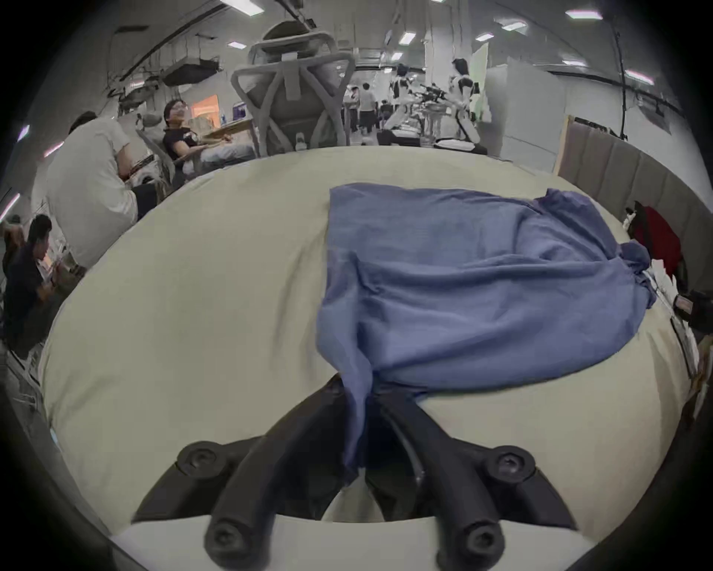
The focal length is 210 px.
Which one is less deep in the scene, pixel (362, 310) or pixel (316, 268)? Pixel (362, 310)
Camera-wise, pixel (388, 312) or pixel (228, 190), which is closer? Pixel (388, 312)
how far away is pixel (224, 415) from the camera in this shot 107 millimeters
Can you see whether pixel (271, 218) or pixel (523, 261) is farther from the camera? Pixel (271, 218)
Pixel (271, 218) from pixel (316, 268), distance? 154 millimeters
